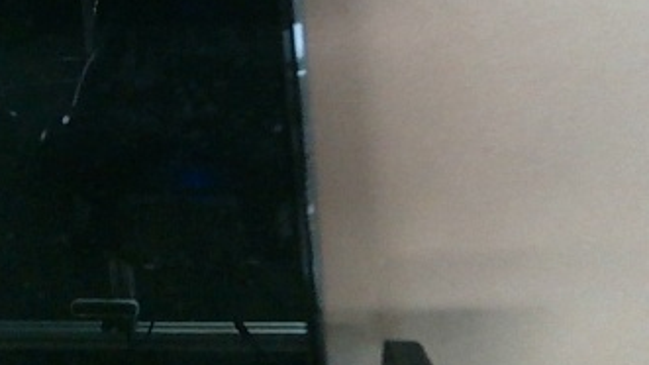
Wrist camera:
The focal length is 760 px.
How far is the phone from the end effector fingertips?
A. 17 cm B. 6 cm C. 10 cm
Answer:
B.
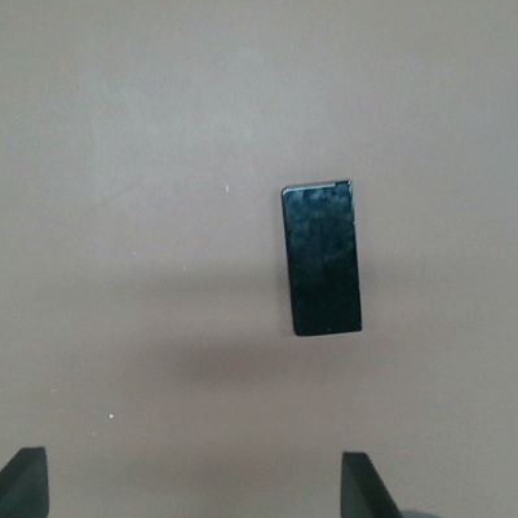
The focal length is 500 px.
How far is the phone from the end effector fingertips?
A. 38 cm B. 58 cm C. 89 cm D. 24 cm
Answer:
A.
